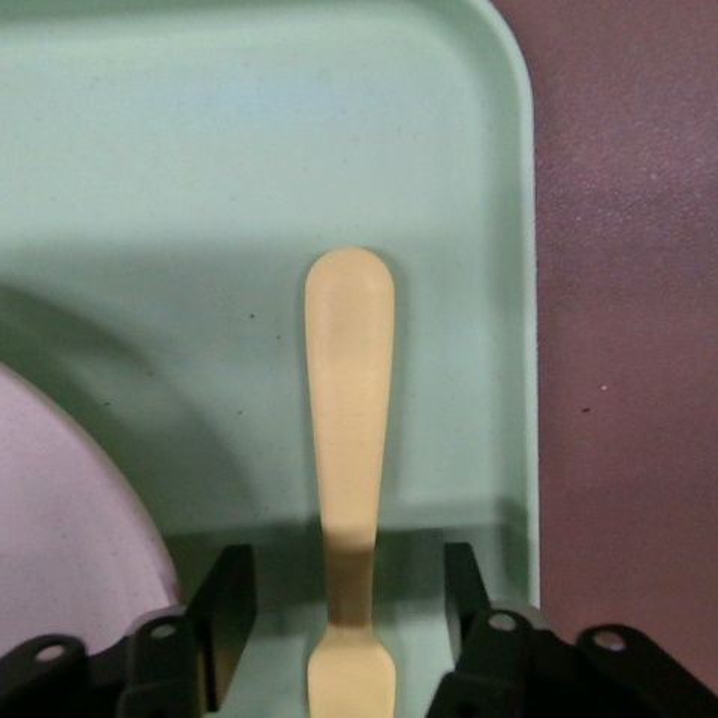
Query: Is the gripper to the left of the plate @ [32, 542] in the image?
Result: No
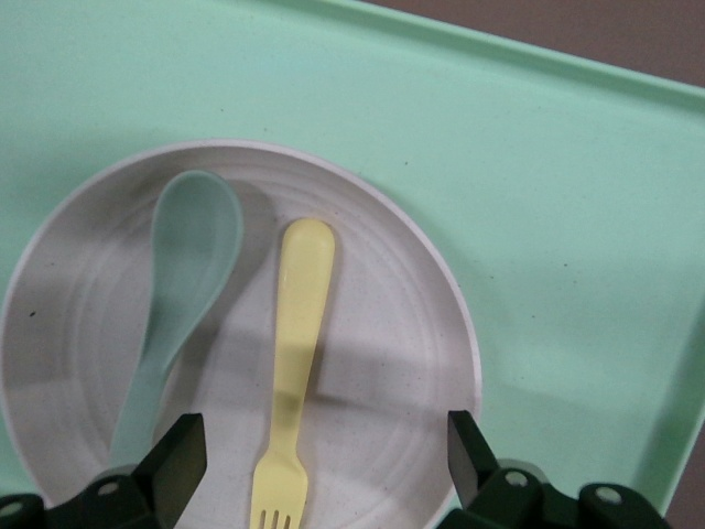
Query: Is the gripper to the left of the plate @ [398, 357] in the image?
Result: Yes
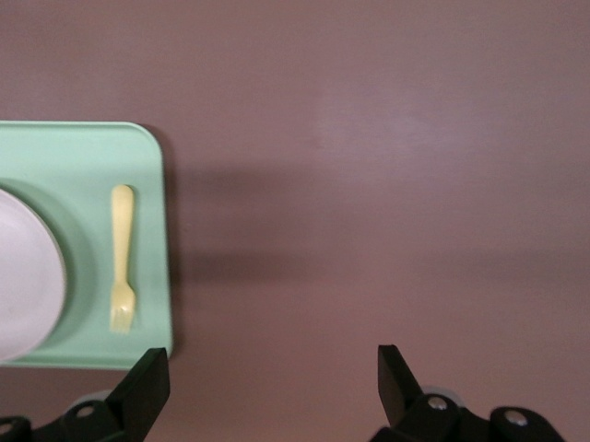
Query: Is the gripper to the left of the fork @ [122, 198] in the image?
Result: No
